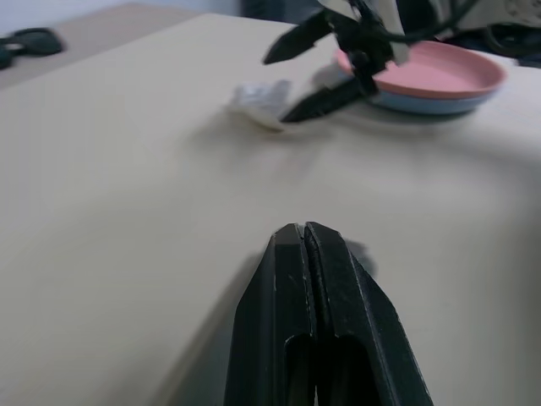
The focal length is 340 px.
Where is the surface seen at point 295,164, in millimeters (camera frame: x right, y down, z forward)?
(20, -33, 281)

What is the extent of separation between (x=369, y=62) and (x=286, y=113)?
3.23 inches

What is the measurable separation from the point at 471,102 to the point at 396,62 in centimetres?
14.3

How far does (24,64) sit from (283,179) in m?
0.429

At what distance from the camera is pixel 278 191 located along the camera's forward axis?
255mm

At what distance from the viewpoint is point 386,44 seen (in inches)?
9.68

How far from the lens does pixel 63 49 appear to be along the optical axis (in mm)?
497

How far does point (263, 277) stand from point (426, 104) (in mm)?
332

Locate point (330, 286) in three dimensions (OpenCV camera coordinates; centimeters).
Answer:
(1.1, 1.6, 6.5)

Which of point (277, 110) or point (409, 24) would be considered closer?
point (409, 24)

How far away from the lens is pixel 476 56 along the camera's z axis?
41.0 centimetres

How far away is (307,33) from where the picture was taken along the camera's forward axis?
0.306 metres

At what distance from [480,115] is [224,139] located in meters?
0.270

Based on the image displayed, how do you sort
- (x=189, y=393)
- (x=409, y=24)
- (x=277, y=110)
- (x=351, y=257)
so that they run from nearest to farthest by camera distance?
1. (x=351, y=257)
2. (x=189, y=393)
3. (x=409, y=24)
4. (x=277, y=110)

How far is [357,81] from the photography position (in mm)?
266

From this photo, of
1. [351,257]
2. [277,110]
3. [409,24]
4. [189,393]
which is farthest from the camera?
[277,110]

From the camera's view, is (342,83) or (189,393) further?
(342,83)

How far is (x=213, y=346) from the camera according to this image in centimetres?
16.0

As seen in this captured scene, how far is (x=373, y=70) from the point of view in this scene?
264 mm

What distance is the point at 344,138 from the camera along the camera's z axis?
31.2 cm

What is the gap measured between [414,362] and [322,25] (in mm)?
306

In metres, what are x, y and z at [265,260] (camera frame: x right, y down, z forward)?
(-0.001, 0.013, 0.076)

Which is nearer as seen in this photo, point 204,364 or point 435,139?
point 204,364
